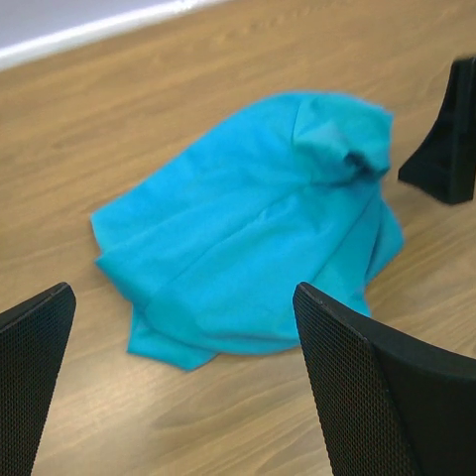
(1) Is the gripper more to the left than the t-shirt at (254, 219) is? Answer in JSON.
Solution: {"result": true}
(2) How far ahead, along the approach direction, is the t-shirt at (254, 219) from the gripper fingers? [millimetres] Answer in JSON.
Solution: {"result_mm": 155}
